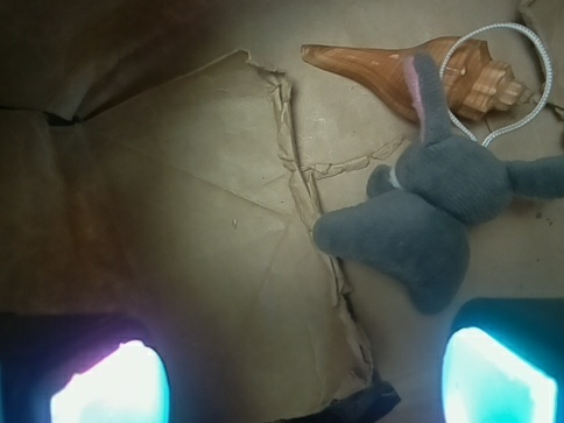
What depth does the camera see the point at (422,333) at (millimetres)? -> Somewhere near 156 mm.
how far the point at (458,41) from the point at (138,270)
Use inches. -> Around 6.4 in.
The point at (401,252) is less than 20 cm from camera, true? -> Yes.
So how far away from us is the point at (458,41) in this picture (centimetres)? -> Depth: 13.6 cm.
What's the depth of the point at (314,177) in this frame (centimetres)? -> 16.0 cm from the camera.
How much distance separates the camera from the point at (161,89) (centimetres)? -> About 16.2 cm.
